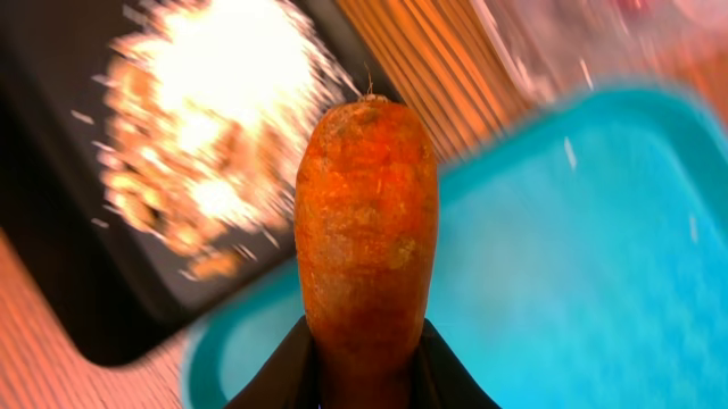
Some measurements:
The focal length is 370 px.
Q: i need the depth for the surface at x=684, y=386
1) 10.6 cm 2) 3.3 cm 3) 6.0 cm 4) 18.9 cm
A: 4
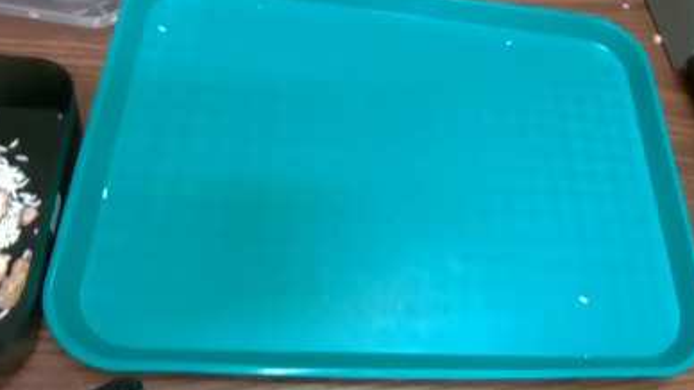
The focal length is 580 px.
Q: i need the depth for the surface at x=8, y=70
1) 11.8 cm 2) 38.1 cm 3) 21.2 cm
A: 2
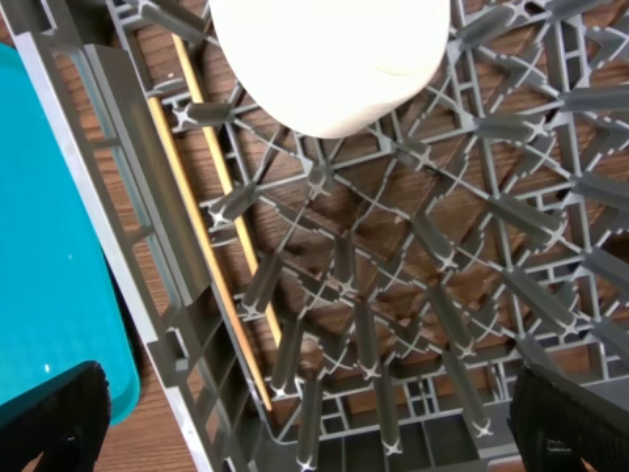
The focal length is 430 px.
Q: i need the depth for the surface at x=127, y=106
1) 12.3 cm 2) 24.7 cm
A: 2
